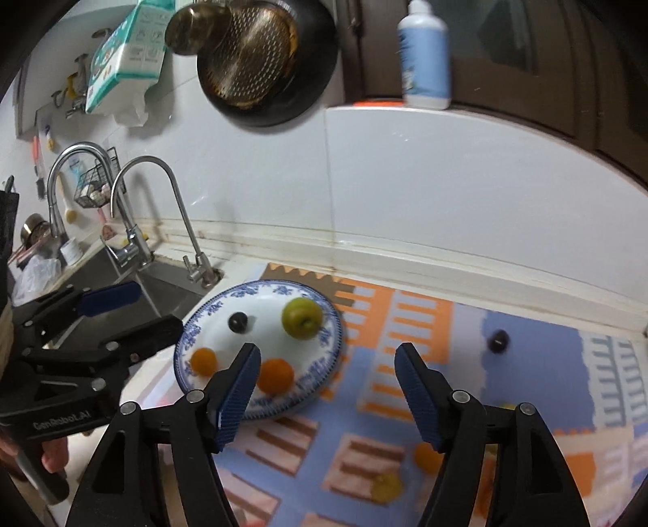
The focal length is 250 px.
1. Depth of the blurred small yellow fruit located at (385, 487) from the viewer? Give it in inches. Round it.
Close to 6 inches.
2. Find which of the surface at (303, 411) and the surface at (303, 196) lies farther from the camera.
The surface at (303, 196) is further.
3. Checking: how far is the surface at (330, 166) from my camera right now? Give it in inches. Round it.
The camera is 12 inches from the surface at (330, 166).
4. Is the surface at (445, 116) more distant from the camera than 4 inches?
yes
5. Judge whether the surface at (141, 394) lies more than 4.1 inches away from the camera.
yes
6. What's the straight distance from the blurred small yellow fruit located at (385, 487) over to the surface at (264, 437)? Give it in inches. Round it.
5 inches or so.
7. Camera-to-surface at (352, 426) range? Give it in inches. Round it.
I'd estimate 8 inches.
8. Camera distance of the surface at (264, 437)? Give it in inches. Round it.
8 inches.
